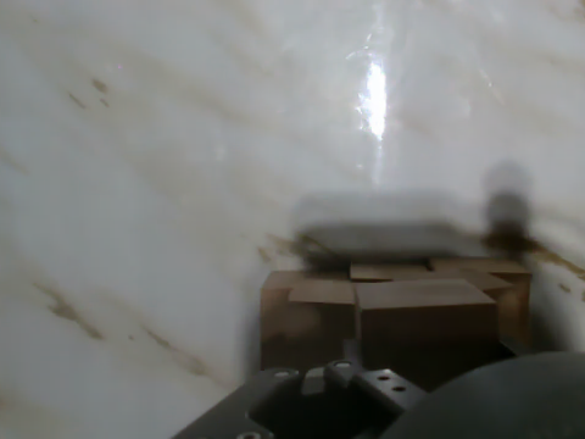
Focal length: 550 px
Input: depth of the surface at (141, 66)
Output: About 0.348 meters.
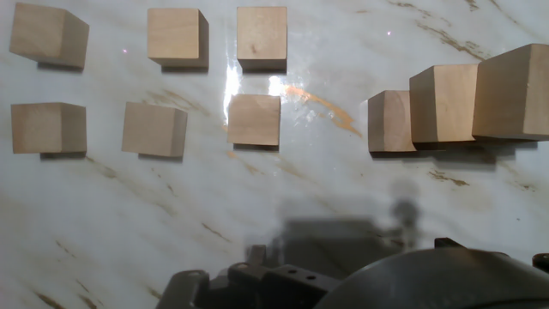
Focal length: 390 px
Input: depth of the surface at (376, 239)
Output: About 0.428 meters.
